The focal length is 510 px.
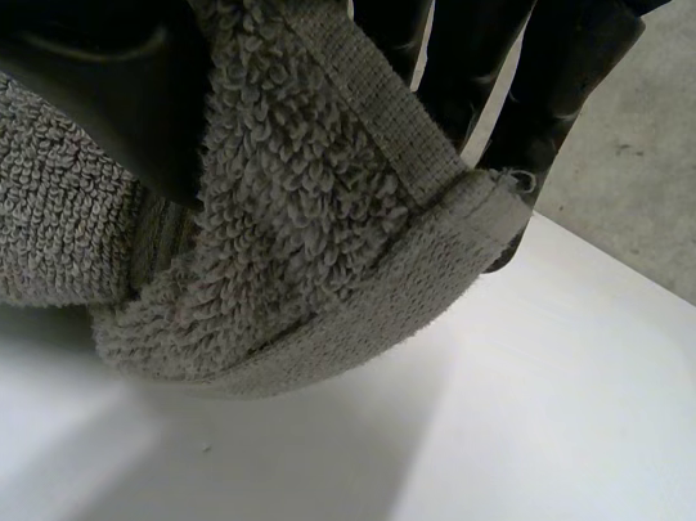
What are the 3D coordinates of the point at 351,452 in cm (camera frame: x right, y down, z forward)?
(0.1, 6.6, 17.4)

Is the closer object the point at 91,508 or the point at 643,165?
the point at 91,508

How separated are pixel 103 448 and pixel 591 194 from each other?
0.595m

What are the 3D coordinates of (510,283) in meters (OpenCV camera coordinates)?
(0.115, 0.017, 0.367)

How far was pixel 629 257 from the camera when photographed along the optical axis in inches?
23.81

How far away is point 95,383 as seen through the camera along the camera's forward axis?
0.492 ft

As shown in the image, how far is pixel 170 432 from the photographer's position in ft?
0.483

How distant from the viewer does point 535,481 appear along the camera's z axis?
206 mm

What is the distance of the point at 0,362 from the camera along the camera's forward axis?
0.142 m

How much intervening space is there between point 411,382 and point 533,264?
25.8 centimetres

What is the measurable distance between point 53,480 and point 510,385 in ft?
0.659

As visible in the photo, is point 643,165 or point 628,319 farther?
point 643,165

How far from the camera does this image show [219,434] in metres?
0.155

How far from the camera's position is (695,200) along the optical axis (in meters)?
0.563

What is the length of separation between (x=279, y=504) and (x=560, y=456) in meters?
0.140

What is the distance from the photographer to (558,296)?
39.2cm

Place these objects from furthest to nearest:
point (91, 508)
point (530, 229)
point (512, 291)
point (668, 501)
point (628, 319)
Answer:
1. point (530, 229)
2. point (628, 319)
3. point (512, 291)
4. point (668, 501)
5. point (91, 508)

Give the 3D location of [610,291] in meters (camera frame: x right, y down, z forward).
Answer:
(0.242, 0.029, 0.478)

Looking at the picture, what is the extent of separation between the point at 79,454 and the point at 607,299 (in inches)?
17.15

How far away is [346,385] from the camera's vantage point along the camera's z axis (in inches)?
7.83

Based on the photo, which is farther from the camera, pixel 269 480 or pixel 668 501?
pixel 668 501

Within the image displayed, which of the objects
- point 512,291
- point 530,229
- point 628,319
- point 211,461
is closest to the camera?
point 211,461
